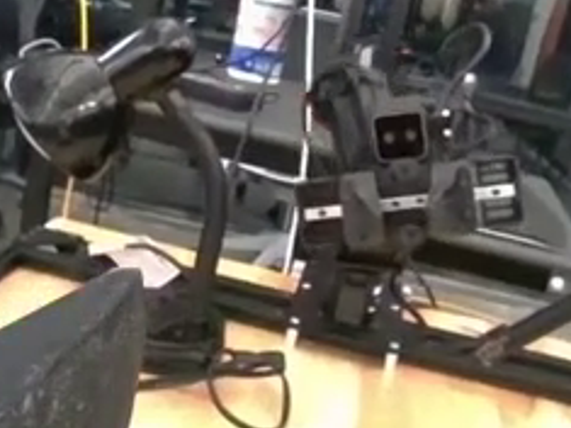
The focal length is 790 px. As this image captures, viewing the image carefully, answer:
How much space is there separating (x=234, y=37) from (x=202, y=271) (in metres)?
0.933

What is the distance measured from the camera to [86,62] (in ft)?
2.275

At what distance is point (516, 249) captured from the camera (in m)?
1.136

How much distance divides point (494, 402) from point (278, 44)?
0.945m

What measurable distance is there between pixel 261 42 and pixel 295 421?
1.017 meters

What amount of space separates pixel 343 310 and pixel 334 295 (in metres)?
0.019

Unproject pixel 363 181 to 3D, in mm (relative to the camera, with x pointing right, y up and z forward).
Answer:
(64, 28, 645)

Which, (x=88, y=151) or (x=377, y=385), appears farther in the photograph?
(x=377, y=385)

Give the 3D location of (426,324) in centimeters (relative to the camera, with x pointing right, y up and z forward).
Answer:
(16.1, -12.5, 90.6)

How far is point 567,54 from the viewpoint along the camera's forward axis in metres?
3.611

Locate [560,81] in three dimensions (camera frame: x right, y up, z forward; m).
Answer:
(1.295, 0.626, 3.652)

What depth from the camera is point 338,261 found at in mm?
845

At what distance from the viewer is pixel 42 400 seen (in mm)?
74

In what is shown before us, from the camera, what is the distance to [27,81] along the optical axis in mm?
692

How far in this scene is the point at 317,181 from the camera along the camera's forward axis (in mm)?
674

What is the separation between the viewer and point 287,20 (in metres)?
1.550

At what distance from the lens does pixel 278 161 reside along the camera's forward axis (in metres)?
1.162

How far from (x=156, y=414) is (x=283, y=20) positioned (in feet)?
3.452

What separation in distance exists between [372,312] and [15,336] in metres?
0.799
